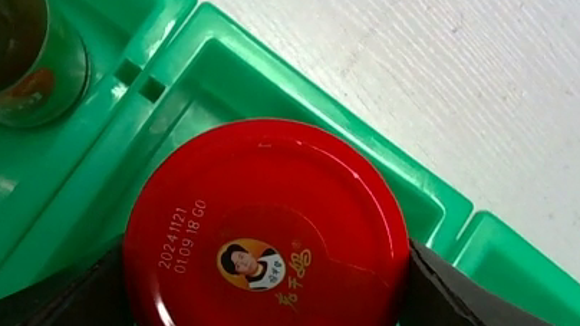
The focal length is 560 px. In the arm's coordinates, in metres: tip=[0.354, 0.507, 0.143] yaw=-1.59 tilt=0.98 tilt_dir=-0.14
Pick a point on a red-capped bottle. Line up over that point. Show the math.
Red-capped bottle: pixel (266, 257)
Where the gripper would land: (267, 250)
Offset right in the picture: about -0.004 m
Offset up in the picture: about 0.000 m
Picture right, in the arm's axes = (cos(yaw), sin(yaw)) = (cos(-1.59), sin(-1.59)) = (-0.019, -1.000)
Picture up, in the arm's axes = (-sin(yaw), cos(yaw)) = (1.000, -0.019)
Move = offset right * picture right + offset up * picture up = -0.004 * (-0.019, -1.000) + 0.000 * (1.000, -0.019) = (0.000, 0.004) m
Target = tip + move = (0.354, 0.507) + (0.000, 0.004) = (0.354, 0.511) m
Distance to move = sqrt(0.000^2 + 0.004^2) = 0.004 m
Lined up before the move (within 0.02 m)? 0.004 < 0.02, so yes
